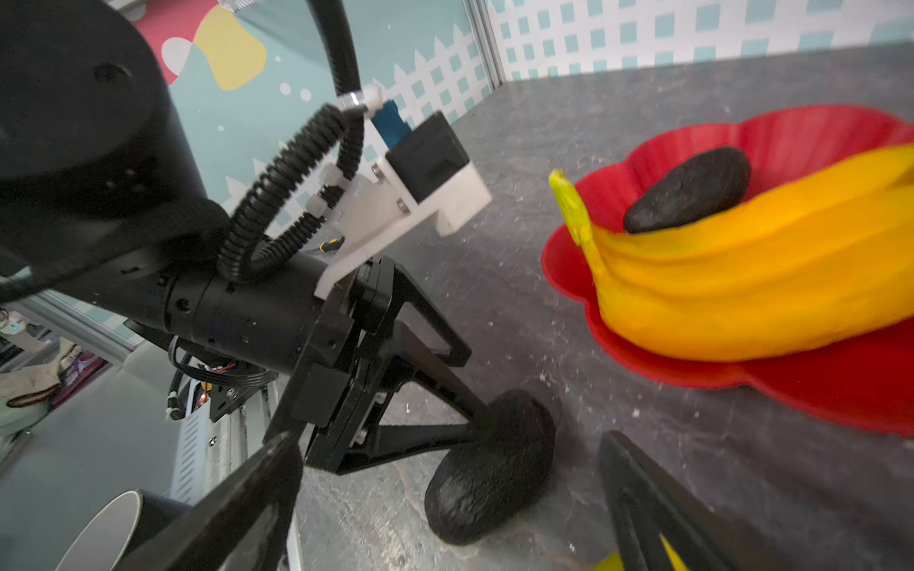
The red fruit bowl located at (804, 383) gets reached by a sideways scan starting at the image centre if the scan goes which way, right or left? Right.
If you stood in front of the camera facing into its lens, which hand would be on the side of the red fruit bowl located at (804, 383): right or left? Left.
